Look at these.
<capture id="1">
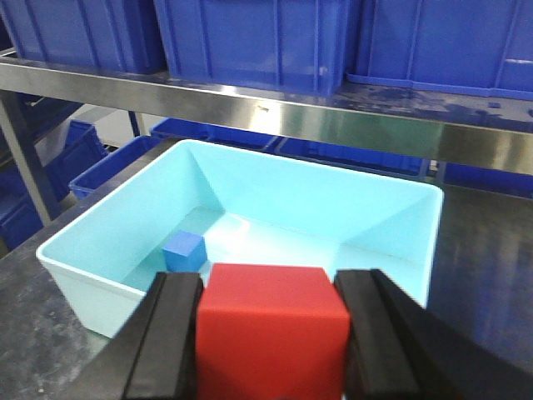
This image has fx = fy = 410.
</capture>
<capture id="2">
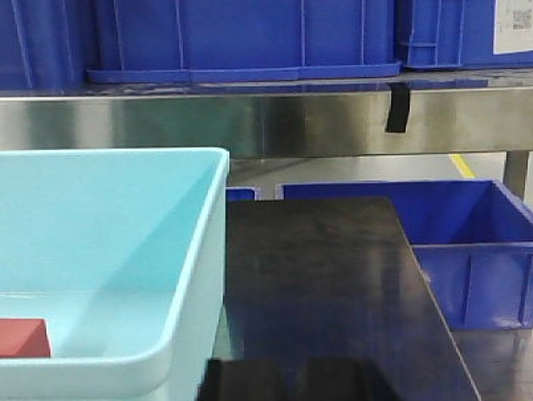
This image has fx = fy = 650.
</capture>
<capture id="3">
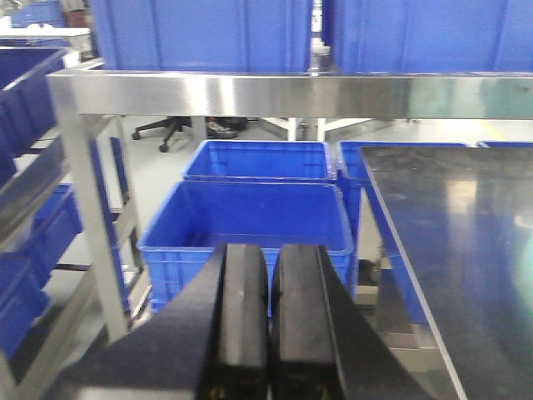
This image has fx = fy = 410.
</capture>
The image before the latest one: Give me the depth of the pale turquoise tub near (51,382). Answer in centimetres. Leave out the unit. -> 21.1
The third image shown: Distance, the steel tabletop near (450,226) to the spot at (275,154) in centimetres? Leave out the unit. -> 97.4
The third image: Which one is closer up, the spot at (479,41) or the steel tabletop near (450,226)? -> steel tabletop near (450,226)
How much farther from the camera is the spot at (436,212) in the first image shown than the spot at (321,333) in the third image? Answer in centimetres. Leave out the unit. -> 30.8
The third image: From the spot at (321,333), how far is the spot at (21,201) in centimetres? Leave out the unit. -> 96.9
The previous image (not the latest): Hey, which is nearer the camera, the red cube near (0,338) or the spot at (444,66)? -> red cube near (0,338)
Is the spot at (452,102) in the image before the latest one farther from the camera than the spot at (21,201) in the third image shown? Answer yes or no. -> No.
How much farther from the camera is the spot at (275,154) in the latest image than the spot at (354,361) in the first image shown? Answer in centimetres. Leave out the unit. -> 128.2
